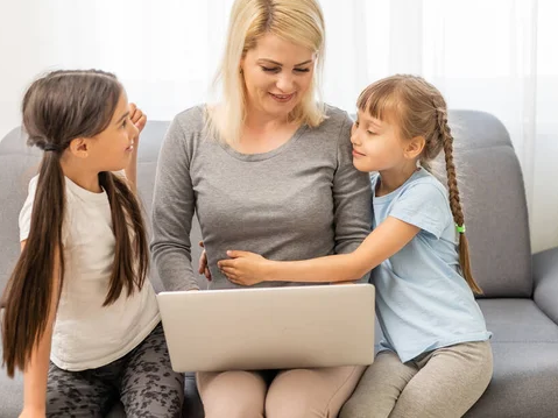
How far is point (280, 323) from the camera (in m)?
1.55
